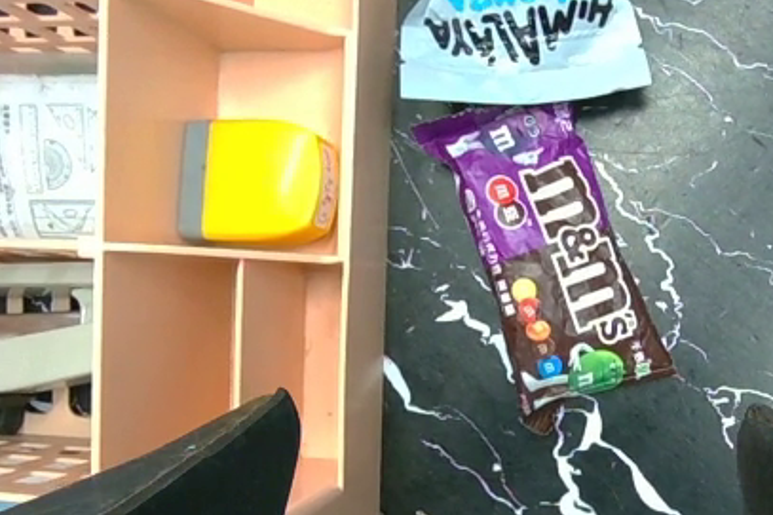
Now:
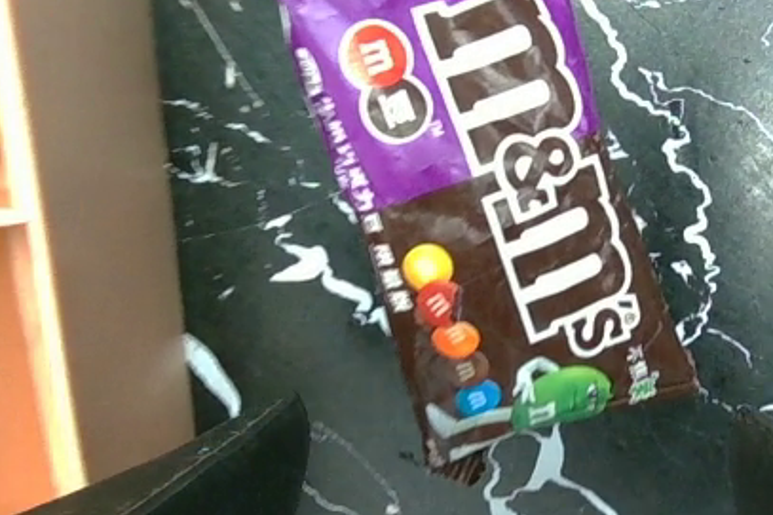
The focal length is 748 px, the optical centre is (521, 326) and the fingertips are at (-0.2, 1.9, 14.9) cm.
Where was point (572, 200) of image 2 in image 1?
[596, 258]
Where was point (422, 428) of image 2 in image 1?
[518, 387]
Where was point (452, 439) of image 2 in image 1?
[535, 393]
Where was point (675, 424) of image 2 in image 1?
[667, 401]
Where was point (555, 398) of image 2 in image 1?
[592, 369]
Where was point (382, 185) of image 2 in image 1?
[502, 249]
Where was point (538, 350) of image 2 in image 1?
[582, 338]
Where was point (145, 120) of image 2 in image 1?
[382, 235]
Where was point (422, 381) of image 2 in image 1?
[518, 360]
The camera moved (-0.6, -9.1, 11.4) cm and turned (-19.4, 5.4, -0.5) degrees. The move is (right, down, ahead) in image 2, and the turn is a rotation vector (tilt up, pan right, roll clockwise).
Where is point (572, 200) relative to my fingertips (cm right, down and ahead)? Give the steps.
Same point in image 1: (596, 258)
Lens distortion: small
With the camera's turn undone = (596, 258) rotated by (19.4, -5.4, 0.5) degrees = (530, -15)
Shift in y = -15 - 200 = -215 px
Pixels from centre = -15 - 326 = -341 px
Depth = (focal length * move down - pixels from centre * move ahead) / shift = (748 * (-9.1) - (-341) * 11.4) / (-215) = (-6806.8 - (-3887.4)) / (-215) = -2919.4 / (-215) = 13.6 cm
Right of the camera = (x - centre x) * depth / focal length = (572 - 521) * 13.6 / 748 = 0.9 cm
Down from the camera = (y - centre y) * depth / focal length = (200 - 326) * 13.6 / 748 = -2.3 cm
Offset = (right, down, depth) - fingertips = (0.9, -2.3, 13.6) - (-0.2, 1.9, 14.9) = (1.1, -4.2, -1.3) cm
Between the fingers? no
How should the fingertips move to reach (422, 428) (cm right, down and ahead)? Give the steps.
Same point in image 1: (518, 387)
Lens distortion: small
With the camera's turn undone = (518, 387) rotated by (19.4, -5.4, 0.5) degrees = (446, 128)
Shift in y = 128 - 428 = -300 px
Pixels from centre = 128 - 326 = -198 px
Depth = (focal length * move down - pixels from centre * move ahead) / shift = (748 * (-9.1) - (-198) * 11.4) / (-300) = (-6806.8 - (-2257.2)) / (-300) = -4549.6 / (-300) = 15.2 cm
Right of the camera = (x - centre x) * depth / focal length = (422 - 521) * 15.2 / 748 = -2.0 cm
Down from the camera = (y - centre y) * depth / focal length = (428 - 326) * 15.2 / 748 = 2.1 cm
Offset = (right, down, depth) - fingertips = (-2.0, 2.1, 15.2) - (-0.2, 1.9, 14.9) = (-1.8, 0.2, 0.3) cm
Between the fingers? yes
